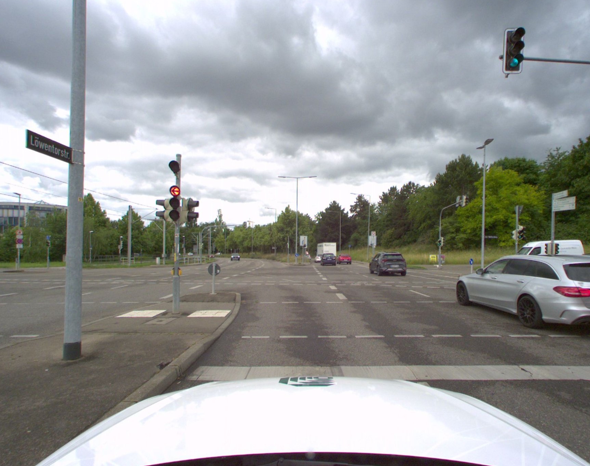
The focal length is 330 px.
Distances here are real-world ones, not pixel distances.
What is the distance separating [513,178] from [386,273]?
1386 inches

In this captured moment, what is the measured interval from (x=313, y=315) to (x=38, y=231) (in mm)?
54132

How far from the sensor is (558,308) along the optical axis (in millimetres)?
5705

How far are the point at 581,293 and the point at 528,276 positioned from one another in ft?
4.45

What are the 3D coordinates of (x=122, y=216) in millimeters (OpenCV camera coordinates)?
(-35887, -3217, 70346)

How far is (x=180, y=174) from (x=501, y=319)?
8.13m

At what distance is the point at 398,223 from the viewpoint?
7145cm

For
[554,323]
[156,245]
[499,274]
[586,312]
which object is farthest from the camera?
[156,245]

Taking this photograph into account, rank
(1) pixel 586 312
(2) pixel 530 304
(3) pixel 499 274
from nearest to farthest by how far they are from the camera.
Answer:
(1) pixel 586 312
(2) pixel 530 304
(3) pixel 499 274

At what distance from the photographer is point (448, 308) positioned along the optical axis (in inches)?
341

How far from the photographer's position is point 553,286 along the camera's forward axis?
591 centimetres

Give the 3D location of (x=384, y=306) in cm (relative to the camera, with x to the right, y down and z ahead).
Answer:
(250, 203, 902)

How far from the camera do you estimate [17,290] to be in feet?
48.0

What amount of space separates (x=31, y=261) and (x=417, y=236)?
6360 cm

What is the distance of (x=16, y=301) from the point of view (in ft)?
36.8

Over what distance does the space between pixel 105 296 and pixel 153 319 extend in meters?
5.76

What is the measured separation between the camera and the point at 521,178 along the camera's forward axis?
48181 mm

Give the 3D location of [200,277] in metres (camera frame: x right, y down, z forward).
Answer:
(-6.01, 2.87, 21.25)

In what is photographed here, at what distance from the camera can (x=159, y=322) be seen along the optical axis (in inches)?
282

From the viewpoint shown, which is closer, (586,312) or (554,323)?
(586,312)

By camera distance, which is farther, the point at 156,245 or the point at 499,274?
the point at 156,245

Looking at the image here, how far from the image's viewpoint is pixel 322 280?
711 inches

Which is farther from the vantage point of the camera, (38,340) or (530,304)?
(530,304)
